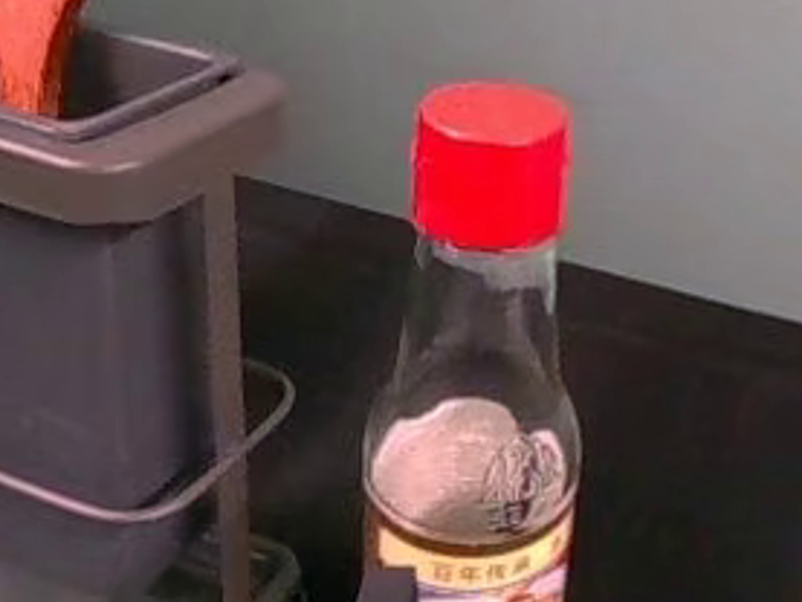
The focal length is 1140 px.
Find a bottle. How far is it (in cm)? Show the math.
Position in the image: (473, 429)
Edges: (368, 429), (581, 451)
Size in the image = sqrt((581 - 368)**2 + (451 - 429)**2) = 214 px
True size ~ 4.4 cm
Distance from the camera = focal length * true size / size in the image = 1140 * 4.4 / 214 = 23.4 cm
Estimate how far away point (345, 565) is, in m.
0.351
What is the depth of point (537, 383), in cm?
22.5
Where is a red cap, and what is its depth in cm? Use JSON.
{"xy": [493, 140], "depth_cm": 20.0}
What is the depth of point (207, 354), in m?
0.243
